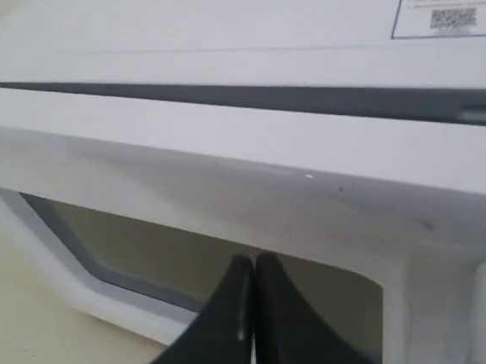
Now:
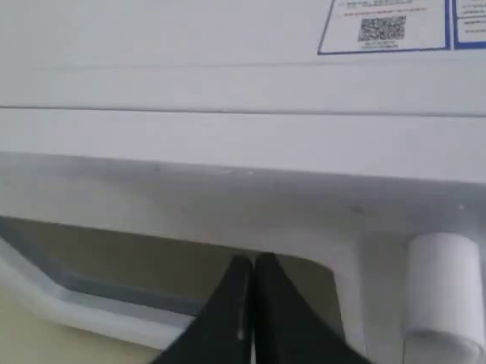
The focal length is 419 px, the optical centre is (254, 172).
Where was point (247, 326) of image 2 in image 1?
on the gripper
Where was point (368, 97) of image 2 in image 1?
[447, 74]
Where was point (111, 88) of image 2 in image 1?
[183, 64]
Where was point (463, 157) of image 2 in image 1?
out of view
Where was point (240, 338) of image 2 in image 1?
on the gripper
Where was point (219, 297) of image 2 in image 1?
on the gripper
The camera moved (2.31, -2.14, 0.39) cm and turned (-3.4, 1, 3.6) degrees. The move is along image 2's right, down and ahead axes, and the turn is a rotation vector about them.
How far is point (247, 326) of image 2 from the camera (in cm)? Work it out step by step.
Same point in image 1: it moves with the camera, so can't triangulate
Depth by eye ~ 8.5 cm
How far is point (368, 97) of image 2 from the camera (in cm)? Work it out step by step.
Same point in image 1: (447, 74)
Lens distortion: small
With the camera's turn undone = (447, 74) rotated by (3.4, -1, -3.6) degrees = (434, 36)
Parallax in x = 434 - 368 = 66 px
Pixels from centre = 434 - 254 = 180 px
Depth = (focal length * move right - pixels from centre * move ahead) / parallax = (419 * 2.31 - 180 * 0.39) / 66 = (967.89 - 70.2) / 66 = 897.69 / 66 = 13.6 cm
